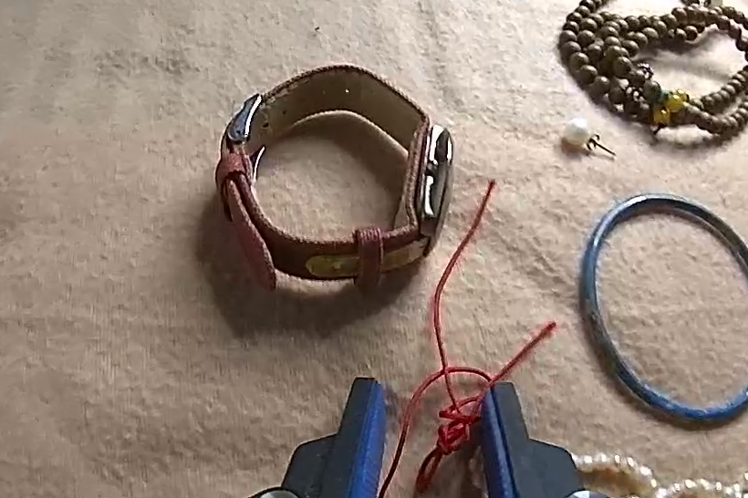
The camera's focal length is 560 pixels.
### Planning a pinch grasp on the brown-strap watch at (358,258): how wide is it, in centimetres? Format: JSON
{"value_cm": 5.4}

### Quick one: depth of the brown-strap watch at (358,258), in centimetres? Format: JSON
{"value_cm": 12.1}

